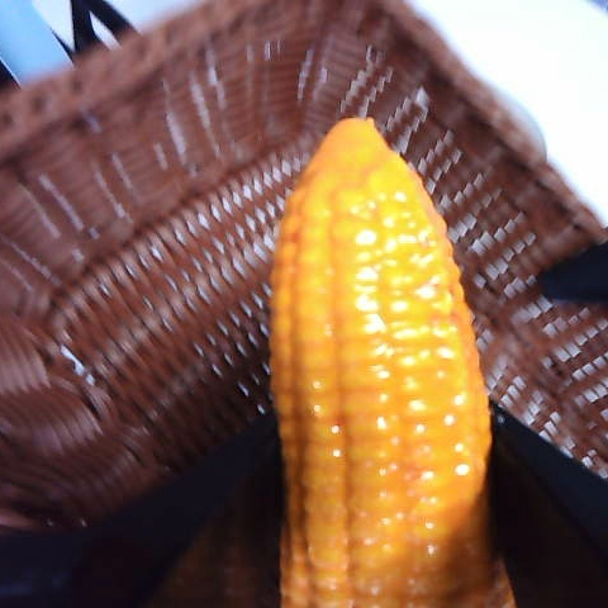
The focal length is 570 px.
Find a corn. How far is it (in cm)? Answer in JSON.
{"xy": [378, 380], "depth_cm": 10.2}
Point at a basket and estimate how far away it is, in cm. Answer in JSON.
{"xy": [134, 280], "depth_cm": 23.2}
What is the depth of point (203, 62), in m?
0.206
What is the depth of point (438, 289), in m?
0.109
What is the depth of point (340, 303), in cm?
10.3
